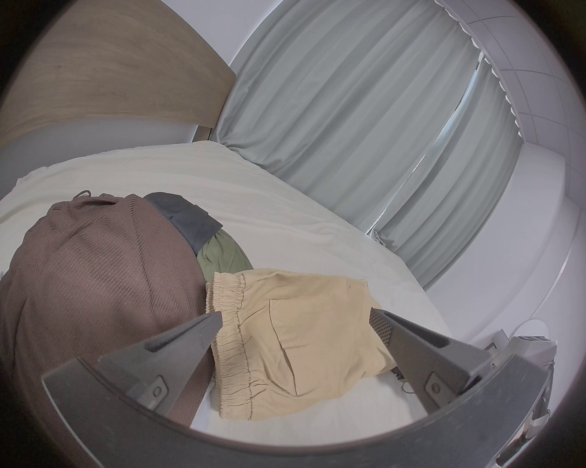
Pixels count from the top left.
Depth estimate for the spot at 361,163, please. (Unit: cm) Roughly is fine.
102 cm
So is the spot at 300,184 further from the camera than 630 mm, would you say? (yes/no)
Yes
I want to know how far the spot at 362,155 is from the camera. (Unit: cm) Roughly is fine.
99 cm
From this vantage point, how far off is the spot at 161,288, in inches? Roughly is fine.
5 in
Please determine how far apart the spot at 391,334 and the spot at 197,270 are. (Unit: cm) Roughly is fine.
21 cm
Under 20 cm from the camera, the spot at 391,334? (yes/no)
Yes
